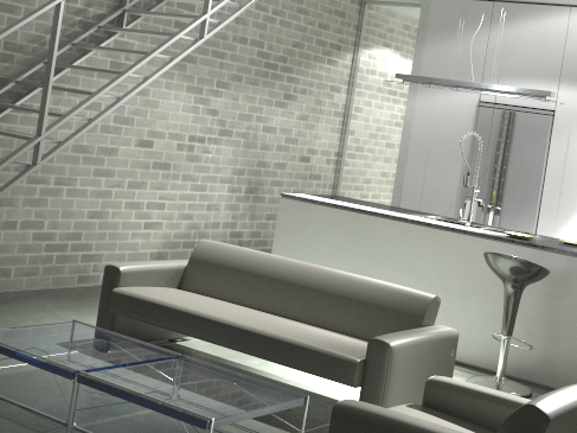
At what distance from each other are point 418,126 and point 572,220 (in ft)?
5.84

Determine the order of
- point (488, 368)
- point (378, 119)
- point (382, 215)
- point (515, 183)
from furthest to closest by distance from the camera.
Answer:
point (378, 119), point (515, 183), point (382, 215), point (488, 368)

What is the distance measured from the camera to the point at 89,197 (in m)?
8.53

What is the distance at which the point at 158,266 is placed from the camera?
6891mm

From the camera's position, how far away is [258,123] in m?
10.2

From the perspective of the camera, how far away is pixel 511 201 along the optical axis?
9.57 m

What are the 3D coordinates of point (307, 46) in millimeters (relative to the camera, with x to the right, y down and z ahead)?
(193, -1727, 10617)

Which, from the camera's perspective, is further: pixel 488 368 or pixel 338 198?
pixel 338 198

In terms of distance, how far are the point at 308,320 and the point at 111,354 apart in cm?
140

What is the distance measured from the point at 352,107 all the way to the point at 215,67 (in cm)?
231

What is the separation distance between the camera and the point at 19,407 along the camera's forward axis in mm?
5311

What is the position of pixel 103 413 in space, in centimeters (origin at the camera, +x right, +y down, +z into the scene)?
(-93, 98, 541)

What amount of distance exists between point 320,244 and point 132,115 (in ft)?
6.24

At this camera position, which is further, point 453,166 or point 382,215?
point 453,166

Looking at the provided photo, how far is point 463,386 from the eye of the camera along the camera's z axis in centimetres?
475

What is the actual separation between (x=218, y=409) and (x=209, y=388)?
0.34 m

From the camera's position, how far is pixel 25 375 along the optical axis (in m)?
5.88

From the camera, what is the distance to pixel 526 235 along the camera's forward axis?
308 inches

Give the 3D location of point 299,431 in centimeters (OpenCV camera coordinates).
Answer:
(6, 105, 529)

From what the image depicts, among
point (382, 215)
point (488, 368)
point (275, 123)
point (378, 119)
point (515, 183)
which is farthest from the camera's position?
point (378, 119)

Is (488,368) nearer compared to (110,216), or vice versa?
(488,368)

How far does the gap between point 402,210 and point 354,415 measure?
15.8 feet

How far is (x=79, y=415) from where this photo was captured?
209 inches
